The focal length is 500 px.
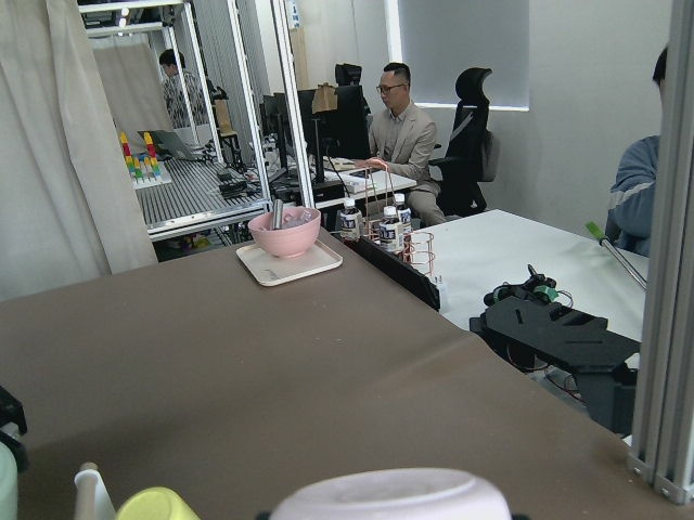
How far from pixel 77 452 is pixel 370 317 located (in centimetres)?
53.2

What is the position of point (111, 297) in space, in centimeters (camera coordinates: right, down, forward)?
(-59.3, 9.8, 125.3)

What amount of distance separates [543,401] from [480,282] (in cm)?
60.4

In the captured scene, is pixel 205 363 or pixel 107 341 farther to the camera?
pixel 107 341

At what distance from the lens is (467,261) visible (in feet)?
4.647

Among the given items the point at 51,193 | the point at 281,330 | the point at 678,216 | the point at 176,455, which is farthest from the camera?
the point at 51,193

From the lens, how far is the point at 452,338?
87.3cm

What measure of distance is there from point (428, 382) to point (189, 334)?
51.4cm

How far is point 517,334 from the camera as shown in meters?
0.818

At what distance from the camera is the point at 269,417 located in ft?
2.431

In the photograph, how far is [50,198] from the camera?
1.813 meters

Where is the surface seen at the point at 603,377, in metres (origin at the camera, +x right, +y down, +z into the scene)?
(0.352, 0.164, 0.691)

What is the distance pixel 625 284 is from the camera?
3.888ft

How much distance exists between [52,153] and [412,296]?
1.460m

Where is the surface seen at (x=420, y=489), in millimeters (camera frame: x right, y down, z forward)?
(16, 51, 110)

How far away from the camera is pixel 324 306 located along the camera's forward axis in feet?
3.459

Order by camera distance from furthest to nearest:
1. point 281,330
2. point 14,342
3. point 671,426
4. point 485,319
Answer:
point 14,342 > point 281,330 > point 485,319 > point 671,426

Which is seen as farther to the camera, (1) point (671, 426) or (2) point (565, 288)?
(2) point (565, 288)

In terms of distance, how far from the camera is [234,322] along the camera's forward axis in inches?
40.92

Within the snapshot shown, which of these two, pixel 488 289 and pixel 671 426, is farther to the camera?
pixel 488 289

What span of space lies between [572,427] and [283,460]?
37.4 cm

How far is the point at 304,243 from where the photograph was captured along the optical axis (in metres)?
1.319

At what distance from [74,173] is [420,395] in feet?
5.341
